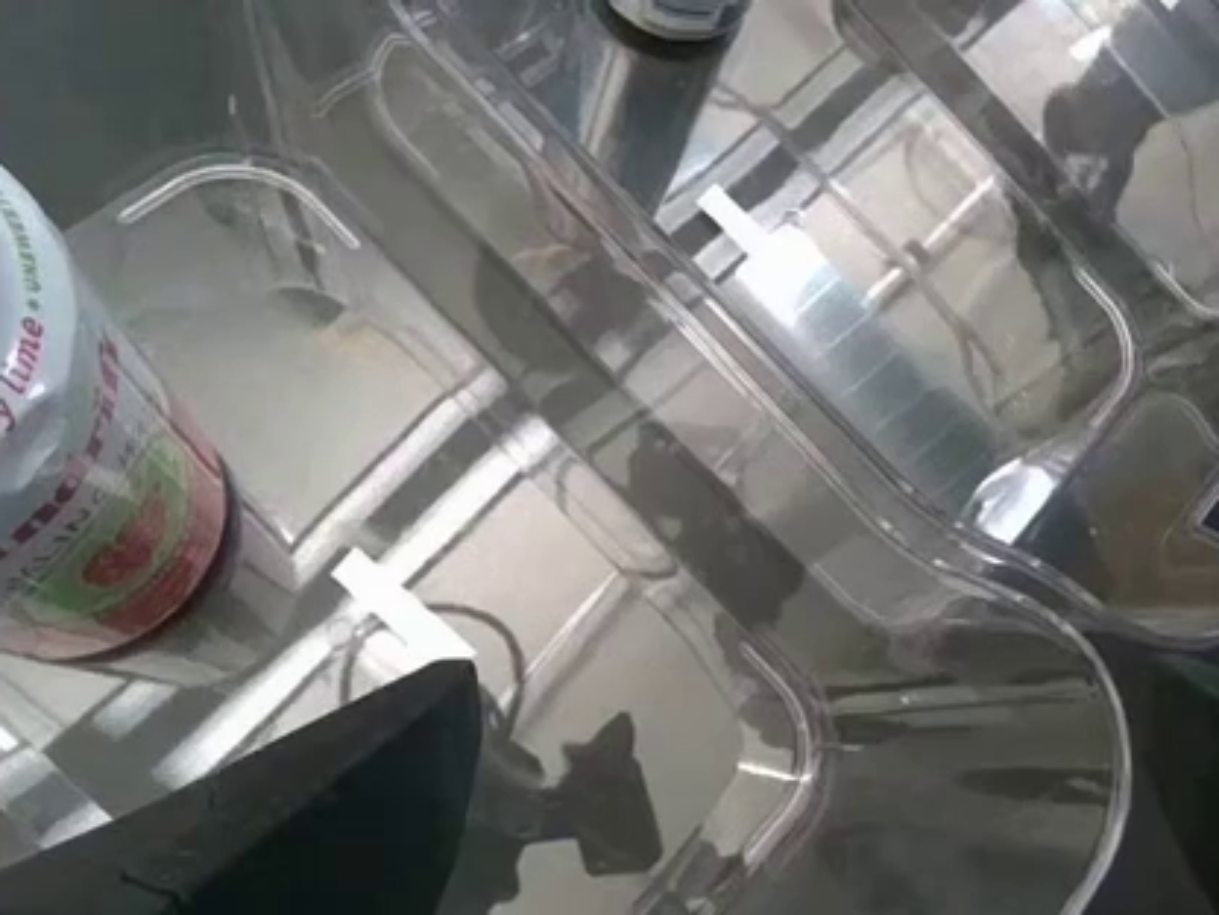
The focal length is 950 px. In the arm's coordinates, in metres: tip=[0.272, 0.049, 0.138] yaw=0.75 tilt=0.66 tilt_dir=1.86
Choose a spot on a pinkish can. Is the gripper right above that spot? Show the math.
Pinkish can: at (4, 502)
Where the gripper would land: (578, 739)
Gap right in the image ≈ -0.094 m
Gap up in the image ≈ 0.025 m
Image right, in the arm's axes = (cos(yaw), sin(yaw)) = (cos(0.75), sin(0.75)) = (0.732, 0.682)
Image up, in the arm's axes = (-sin(yaw), cos(yaw)) = (-0.682, 0.732)
Move = gap right × image right + gap up × image up = -0.094 × (0.732, 0.682) + 0.025 × (-0.682, 0.732) = (-0.086, -0.046) m
New position = tip + move = (0.272, 0.049) + (-0.086, -0.046) = (0.186, 0.003) m
Distance to move = √((-0.086)² + (-0.046)²) = 0.098 m
Lined up (within 0.02 m)? 0.098 ≥ 0.02, so no
